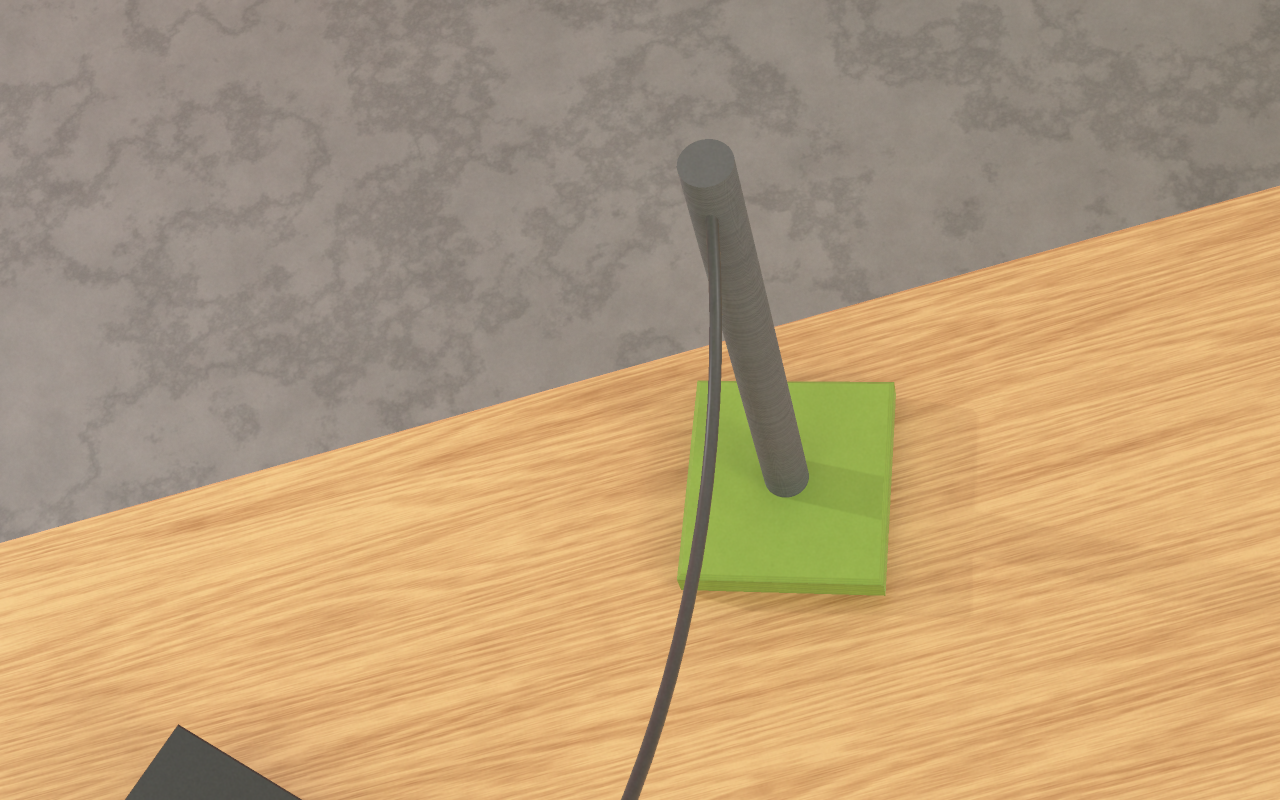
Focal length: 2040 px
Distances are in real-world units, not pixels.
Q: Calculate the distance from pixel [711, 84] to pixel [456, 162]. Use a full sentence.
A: Pixel [456, 162] lies at a distance from pixel [711, 84] of about 0.8 feet.
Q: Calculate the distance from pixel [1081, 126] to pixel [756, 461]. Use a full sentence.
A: Pixel [756, 461] lies at a distance from pixel [1081, 126] of about 3.6 feet.
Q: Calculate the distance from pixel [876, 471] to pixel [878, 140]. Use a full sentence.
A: Pixel [878, 140] lies at a distance from pixel [876, 471] of about 3.5 feet.
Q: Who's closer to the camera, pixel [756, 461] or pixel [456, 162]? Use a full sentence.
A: Between pixel [756, 461] and pixel [456, 162], the one that comes first in depth is pixel [756, 461].
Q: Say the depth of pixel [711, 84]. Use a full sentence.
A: The distance between the camera and pixel [711, 84] comes out to 6.4 feet.
